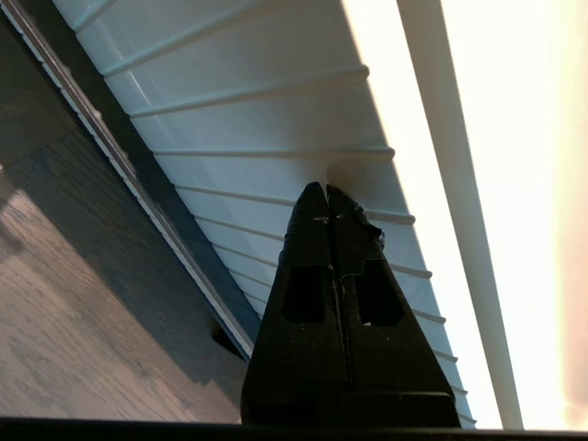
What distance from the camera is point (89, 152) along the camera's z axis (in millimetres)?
434

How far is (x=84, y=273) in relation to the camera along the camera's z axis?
44.5 centimetres

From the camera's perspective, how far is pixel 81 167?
1.412 ft

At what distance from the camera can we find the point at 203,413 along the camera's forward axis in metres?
0.576

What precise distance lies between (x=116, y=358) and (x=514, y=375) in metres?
0.447

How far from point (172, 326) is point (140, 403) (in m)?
0.105

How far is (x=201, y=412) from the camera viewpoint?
0.575 metres

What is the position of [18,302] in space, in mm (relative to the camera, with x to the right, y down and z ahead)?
(-289, 86, 406)

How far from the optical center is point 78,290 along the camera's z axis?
0.443m

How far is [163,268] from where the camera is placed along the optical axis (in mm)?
507

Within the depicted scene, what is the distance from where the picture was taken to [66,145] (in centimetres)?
41.8

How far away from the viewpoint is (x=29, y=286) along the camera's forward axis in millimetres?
411

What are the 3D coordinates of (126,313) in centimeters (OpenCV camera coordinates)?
(-20.7, 11.5, 48.3)

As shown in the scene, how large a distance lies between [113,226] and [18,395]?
203 mm

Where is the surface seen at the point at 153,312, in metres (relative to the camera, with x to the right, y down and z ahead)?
(-0.181, 0.118, 0.506)

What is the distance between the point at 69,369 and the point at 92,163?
9.34 inches
